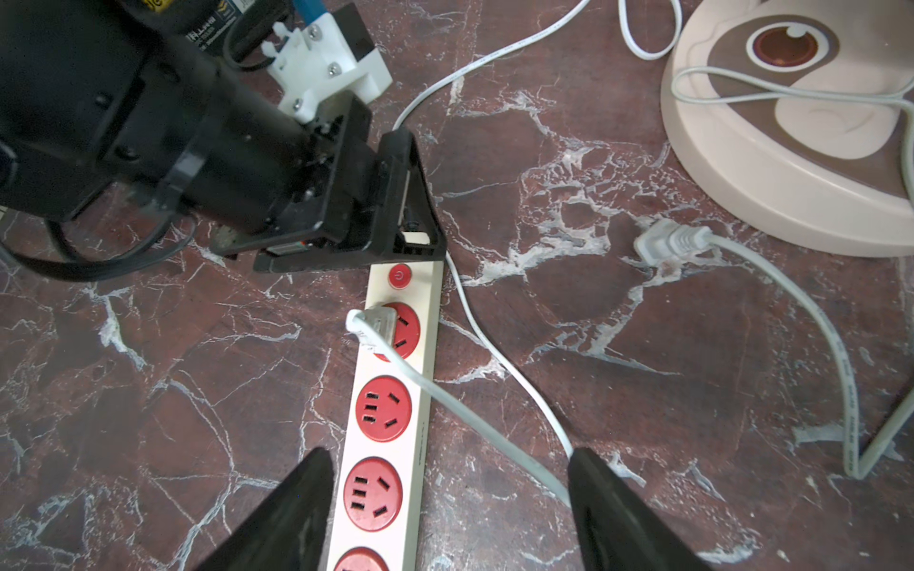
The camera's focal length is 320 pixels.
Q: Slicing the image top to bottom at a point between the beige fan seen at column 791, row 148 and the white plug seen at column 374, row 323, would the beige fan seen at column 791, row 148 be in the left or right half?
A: right
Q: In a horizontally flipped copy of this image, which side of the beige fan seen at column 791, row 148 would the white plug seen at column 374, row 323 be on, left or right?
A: right
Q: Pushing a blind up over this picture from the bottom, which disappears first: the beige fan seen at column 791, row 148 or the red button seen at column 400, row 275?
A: the red button
